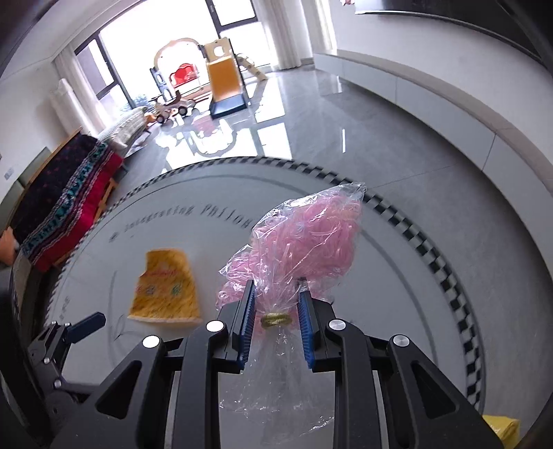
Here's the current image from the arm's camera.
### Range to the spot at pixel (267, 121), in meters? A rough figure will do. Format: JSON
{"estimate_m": 1.48}

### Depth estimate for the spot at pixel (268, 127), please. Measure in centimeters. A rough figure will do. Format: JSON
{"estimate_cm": 140}

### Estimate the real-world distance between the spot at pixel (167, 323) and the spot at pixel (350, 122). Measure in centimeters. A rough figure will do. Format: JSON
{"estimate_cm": 146}

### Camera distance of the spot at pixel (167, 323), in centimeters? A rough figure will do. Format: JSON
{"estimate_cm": 19}

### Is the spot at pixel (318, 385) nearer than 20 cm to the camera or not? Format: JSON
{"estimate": true}

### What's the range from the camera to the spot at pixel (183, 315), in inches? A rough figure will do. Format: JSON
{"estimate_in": 8}

